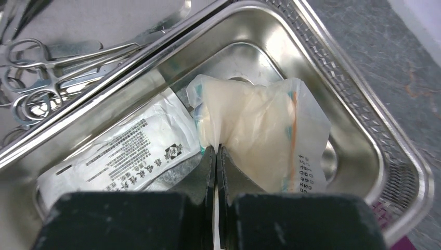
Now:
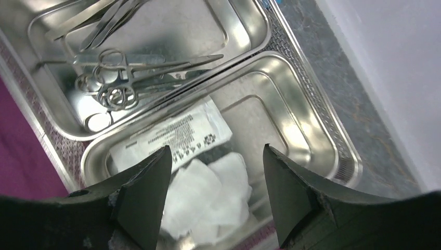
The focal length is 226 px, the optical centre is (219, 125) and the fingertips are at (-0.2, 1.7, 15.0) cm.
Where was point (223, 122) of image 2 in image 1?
[193, 125]
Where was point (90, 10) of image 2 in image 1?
out of view
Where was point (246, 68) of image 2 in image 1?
[216, 35]
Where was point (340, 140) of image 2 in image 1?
[385, 135]
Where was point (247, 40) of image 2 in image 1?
out of view
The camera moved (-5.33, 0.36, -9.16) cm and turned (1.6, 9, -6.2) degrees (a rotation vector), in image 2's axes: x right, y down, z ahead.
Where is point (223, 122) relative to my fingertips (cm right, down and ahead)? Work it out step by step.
Same point in image 1: (193, 125)
Lens distortion: small
Corrected for the turn = (193, 125) rotated by (-1.6, -9, 6.2) degrees = (156, 127)
Disparity in x = 156 - 223 = -67 px
Pixels from centre = 156 - 219 = -63 px
Depth = (focal length * move right - pixels from centre * move ahead) / disparity = (226 * (-5.33) - (-63) * (-9.16)) / (-67) = (-1204.58 - 577.08) / (-67) = -1781.66 / (-67) = 26.6 cm
Right of the camera = (x - centre x) * depth / focal length = (223 - 219) * 26.6 / 226 = 0.5 cm
Down from the camera = (y - centre y) * depth / focal length = (122 - 125) * 26.6 / 226 = -0.4 cm
From the fingertips = (right, down, depth) - fingertips = (0.5, -0.4, 26.6) - (-0.2, 1.7, 15.0) = (0.7, -2.1, 11.6) cm
Would the fingertips close on that exact spot? no
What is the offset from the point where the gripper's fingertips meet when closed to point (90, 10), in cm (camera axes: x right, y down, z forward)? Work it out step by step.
Same point in image 1: out of view, so can't triangulate
Estimated depth ≈ 23.9 cm
Right of the camera ≈ -13.9 cm
Down from the camera ≈ -12.3 cm
From the fingertips = (right, down, depth) - fingertips = (-13.9, -12.3, 23.9) - (-0.2, 1.7, 15.0) = (-13.7, -14.0, 8.9) cm
Would the fingertips close on that exact spot? no
